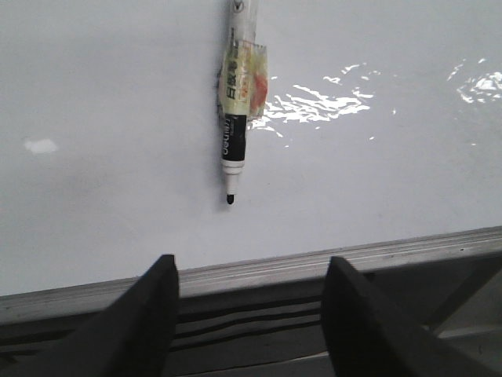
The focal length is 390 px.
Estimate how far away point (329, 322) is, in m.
0.11
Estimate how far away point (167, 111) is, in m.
0.24
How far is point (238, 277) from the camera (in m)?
0.27
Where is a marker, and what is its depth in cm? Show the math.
Pixel: (236, 93)
Edges: (220, 100), (249, 102)
Size in pixels = √((249 - 220)² + (102 - 100)²) = 29 px
Actual size ≈ 1.7 cm
Depth = focal length · actual size / size in pixels = 390 · 1.7 / 29 = 22.9 cm
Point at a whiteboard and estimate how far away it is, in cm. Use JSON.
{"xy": [373, 147], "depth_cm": 25.8}
